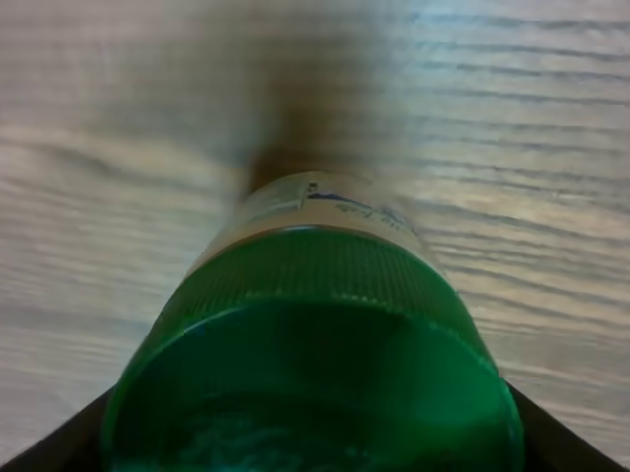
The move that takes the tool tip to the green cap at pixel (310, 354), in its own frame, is 0.002 meters left, 0.033 meters up and 0.027 meters back.
